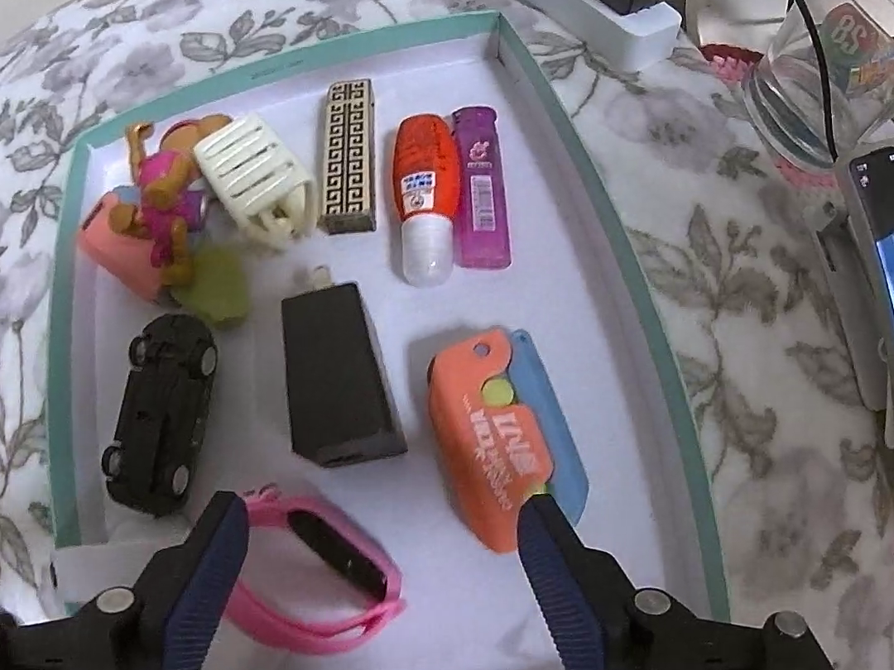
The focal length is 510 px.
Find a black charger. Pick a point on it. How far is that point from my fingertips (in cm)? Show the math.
Where the fingertips would meet: at (382, 505), depth: about 12.9 cm
Black charger: at (339, 385), depth: about 14.7 cm
Forward = object depth - fingertip depth = 14.7 - 12.9 = 1.8 cm
Right of the fingertips: about -1.2 cm
Down from the fingertips: about -3.1 cm
Total distance = sqrt(forward^2 + right^2 + down^2) = sqrt(1.8^2 + (-1.2)^2 + (-3.1)^2) = 3.8 cm
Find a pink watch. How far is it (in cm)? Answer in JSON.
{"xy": [335, 576], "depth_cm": 16.9}
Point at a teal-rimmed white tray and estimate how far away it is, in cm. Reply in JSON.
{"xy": [608, 245], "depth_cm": 17.4}
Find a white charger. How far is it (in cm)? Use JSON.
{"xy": [95, 565], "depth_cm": 13.8}
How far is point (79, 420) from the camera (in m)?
0.190
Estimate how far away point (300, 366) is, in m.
0.151
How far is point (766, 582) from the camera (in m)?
0.144
